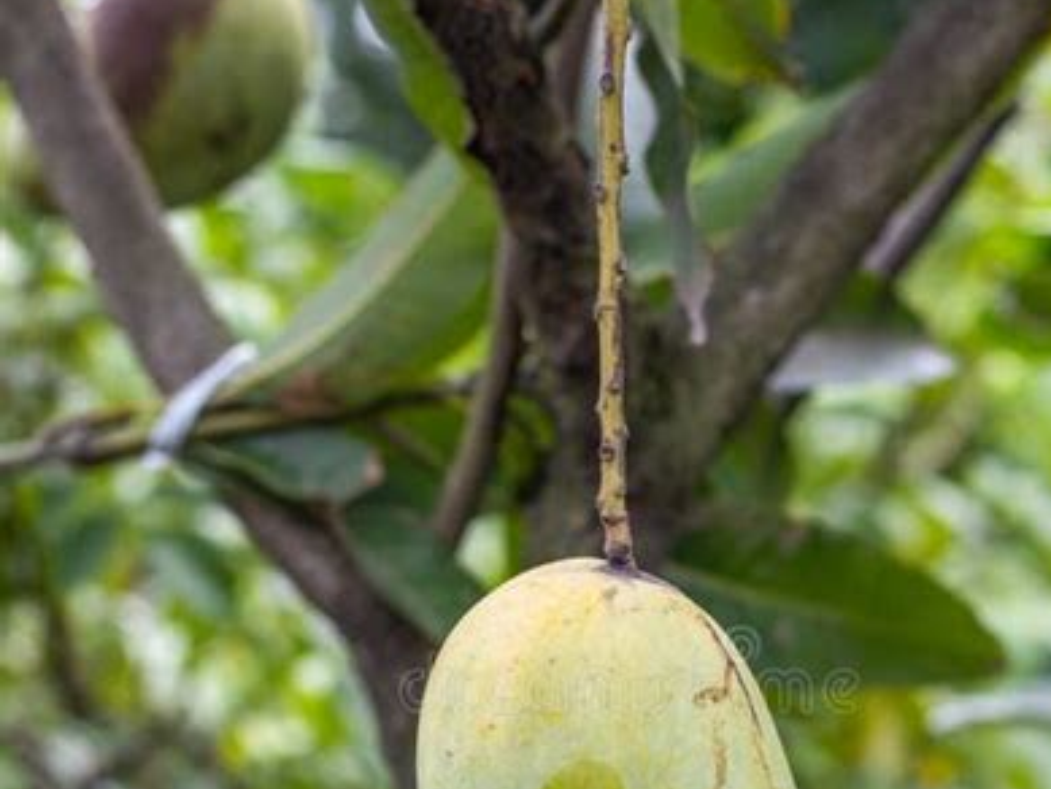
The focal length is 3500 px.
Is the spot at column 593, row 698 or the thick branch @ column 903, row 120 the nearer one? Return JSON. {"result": "spot at column 593, row 698"}
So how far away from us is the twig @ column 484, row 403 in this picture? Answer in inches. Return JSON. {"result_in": 34.8}
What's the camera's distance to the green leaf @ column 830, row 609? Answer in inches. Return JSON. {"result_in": 38.2}
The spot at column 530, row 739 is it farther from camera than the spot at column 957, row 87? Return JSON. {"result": false}
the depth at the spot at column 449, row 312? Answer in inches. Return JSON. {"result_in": 37.3}
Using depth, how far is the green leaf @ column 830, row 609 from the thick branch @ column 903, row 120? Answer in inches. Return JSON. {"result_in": 5.5}
